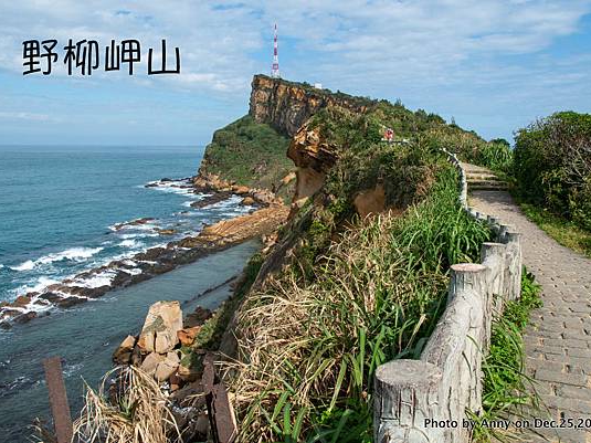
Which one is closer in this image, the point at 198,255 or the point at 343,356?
the point at 343,356

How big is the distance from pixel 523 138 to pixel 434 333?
16262 mm

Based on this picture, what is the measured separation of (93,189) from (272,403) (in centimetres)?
7918

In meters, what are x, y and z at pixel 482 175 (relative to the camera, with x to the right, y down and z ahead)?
(6.77, -1.68, 19.49)

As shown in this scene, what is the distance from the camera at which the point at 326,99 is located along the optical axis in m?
67.5

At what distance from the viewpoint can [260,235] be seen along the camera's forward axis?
1682 inches

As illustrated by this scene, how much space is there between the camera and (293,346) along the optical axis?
15.3 feet

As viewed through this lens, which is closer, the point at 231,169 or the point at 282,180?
the point at 282,180

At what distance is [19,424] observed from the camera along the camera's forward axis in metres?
16.0

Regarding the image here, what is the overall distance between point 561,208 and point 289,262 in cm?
737

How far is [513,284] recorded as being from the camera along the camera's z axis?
21.5ft

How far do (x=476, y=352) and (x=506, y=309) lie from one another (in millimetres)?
2516

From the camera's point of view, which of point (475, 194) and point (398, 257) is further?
point (475, 194)

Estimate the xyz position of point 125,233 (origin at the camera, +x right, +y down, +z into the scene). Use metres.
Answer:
(-14.26, 1.02, 44.80)

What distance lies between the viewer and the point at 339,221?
675 inches

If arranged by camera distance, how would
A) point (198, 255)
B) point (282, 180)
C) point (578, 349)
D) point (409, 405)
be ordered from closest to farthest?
point (409, 405), point (578, 349), point (198, 255), point (282, 180)

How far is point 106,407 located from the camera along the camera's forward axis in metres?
4.00

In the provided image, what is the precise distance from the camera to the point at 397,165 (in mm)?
15803

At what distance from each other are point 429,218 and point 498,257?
9.52 ft

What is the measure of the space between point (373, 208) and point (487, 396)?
1223 centimetres

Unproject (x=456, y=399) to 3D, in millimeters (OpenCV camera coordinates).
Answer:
(888, 979, 2956)

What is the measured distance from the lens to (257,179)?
221 ft

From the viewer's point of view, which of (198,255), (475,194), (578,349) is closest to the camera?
(578,349)
